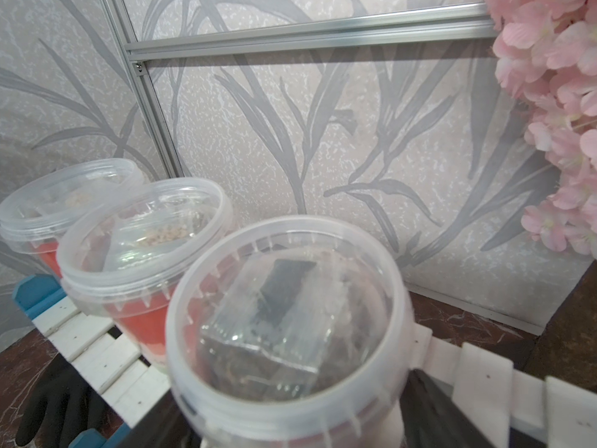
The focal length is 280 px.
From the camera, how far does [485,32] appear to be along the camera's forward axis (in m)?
0.289

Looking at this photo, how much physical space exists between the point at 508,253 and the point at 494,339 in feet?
0.396

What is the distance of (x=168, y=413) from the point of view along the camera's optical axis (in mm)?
72

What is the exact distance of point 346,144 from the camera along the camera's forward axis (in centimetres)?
48.1

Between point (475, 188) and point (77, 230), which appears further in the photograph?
point (475, 188)

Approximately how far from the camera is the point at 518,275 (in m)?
0.433

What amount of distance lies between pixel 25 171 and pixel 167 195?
618 millimetres

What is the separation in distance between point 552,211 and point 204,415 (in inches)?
11.04

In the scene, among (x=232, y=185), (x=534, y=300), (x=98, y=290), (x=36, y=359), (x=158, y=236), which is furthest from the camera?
(x=232, y=185)

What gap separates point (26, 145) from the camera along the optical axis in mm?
538

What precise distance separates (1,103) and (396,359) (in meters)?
0.729

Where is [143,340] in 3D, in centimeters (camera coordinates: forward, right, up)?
(11.8, -6.3, -4.4)

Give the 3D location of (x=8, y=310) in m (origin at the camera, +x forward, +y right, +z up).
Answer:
(0.572, -0.570, -0.159)

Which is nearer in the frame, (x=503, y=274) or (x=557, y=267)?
(x=557, y=267)

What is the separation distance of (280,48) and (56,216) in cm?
38.2

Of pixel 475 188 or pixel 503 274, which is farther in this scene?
pixel 503 274

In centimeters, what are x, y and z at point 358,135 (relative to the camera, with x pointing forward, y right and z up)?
(46.1, 9.8, 13.4)

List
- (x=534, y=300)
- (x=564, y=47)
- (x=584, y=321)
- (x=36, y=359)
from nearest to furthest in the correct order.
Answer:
(x=564, y=47) < (x=584, y=321) < (x=534, y=300) < (x=36, y=359)

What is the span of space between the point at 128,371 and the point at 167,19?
2.009 ft

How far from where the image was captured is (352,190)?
20.48 inches

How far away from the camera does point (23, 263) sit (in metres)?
0.574

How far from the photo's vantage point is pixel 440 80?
36.3cm

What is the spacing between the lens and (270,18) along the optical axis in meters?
0.437
